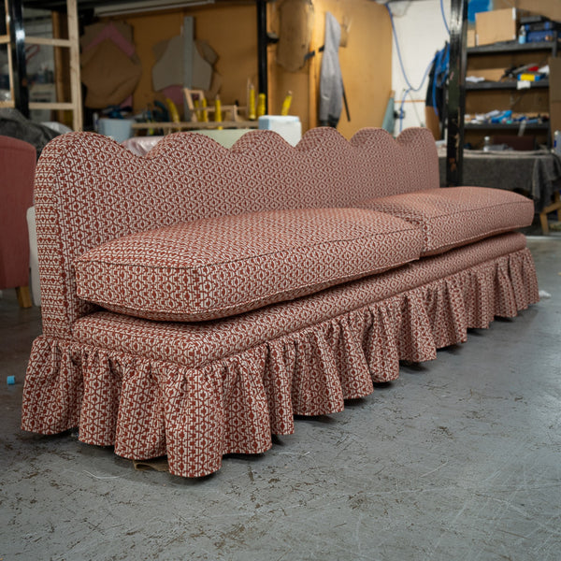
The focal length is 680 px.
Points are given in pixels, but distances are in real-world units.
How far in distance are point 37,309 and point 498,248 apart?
7.65 ft

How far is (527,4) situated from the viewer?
5816 mm

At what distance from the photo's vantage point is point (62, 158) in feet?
5.80

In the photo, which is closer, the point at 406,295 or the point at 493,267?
the point at 406,295

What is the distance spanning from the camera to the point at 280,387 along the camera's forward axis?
186 centimetres

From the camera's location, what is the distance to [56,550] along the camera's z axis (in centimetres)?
135

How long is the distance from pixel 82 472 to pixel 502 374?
150cm

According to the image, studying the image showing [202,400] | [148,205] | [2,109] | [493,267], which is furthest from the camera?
[2,109]

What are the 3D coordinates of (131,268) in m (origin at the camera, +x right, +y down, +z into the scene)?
(-0.37, -0.03, 1.67)

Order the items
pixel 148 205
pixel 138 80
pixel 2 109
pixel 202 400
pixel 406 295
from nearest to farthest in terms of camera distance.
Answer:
pixel 202 400 → pixel 148 205 → pixel 406 295 → pixel 2 109 → pixel 138 80

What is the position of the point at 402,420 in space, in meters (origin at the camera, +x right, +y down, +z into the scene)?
(0.37, 0.42, 2.03)

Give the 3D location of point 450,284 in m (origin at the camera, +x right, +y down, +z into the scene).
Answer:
(0.69, 0.02, 2.74)

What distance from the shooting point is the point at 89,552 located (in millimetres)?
1342

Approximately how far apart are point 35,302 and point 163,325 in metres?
2.06

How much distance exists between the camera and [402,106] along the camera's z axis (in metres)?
9.41

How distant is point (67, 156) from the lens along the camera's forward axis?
70.0 inches

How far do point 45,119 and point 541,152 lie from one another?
257 inches

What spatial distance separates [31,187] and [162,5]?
528 centimetres

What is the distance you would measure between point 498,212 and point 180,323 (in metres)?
1.91

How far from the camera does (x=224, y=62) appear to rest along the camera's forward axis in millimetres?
8273

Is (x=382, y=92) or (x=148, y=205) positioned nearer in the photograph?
(x=148, y=205)

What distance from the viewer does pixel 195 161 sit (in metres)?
2.16
